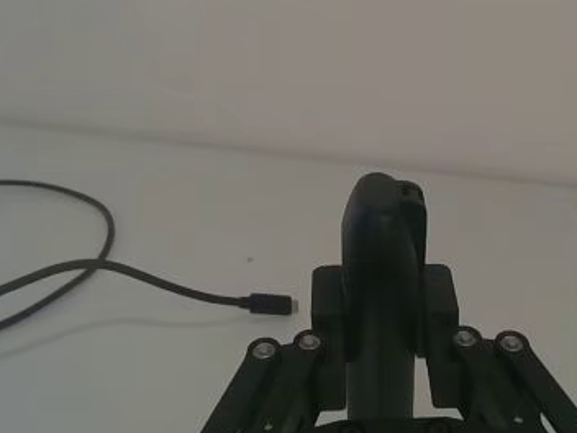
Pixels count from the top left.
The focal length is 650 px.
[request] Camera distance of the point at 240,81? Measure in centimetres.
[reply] 60.0 centimetres
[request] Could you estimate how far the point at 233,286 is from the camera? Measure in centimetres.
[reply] 44.7 centimetres
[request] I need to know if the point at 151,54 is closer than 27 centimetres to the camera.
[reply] no
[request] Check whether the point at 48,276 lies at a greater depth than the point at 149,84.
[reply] no
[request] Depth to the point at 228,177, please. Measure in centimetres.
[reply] 56.1 centimetres
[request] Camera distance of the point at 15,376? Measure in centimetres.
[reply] 39.4 centimetres
